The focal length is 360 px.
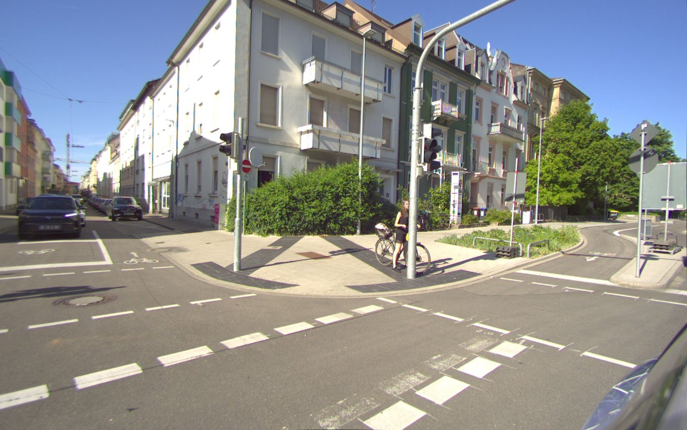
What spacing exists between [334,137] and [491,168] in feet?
68.7

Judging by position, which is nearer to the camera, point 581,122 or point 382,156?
point 382,156

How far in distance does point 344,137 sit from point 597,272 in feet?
46.2

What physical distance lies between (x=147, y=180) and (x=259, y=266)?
34342 mm

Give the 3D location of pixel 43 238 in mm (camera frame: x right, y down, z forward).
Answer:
(-10905, 998, 13132)

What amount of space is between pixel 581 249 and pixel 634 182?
55.2 m

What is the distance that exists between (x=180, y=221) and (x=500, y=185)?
29.7 meters

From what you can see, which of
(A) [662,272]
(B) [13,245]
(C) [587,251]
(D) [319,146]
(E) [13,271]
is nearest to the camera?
(E) [13,271]

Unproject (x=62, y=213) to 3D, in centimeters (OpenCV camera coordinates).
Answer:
(-1038, 11, 1333)

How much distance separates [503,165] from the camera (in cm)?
3627

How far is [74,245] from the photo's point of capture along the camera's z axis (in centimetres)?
1165

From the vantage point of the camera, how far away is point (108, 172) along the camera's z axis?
76.3 m

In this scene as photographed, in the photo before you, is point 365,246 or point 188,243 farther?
point 188,243

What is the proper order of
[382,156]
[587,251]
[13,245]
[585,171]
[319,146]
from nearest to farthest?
[13,245] < [587,251] < [319,146] < [382,156] < [585,171]

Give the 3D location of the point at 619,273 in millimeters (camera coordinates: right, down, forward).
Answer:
(6466, 1391, 8181)

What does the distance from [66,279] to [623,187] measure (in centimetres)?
6980

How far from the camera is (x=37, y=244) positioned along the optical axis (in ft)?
38.1

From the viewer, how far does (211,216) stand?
20.0 m

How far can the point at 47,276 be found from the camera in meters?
7.20

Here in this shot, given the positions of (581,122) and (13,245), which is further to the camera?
(581,122)

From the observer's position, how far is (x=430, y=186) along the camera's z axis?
28027 mm

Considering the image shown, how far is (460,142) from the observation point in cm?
3120

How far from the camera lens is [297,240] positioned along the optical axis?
13.5 m
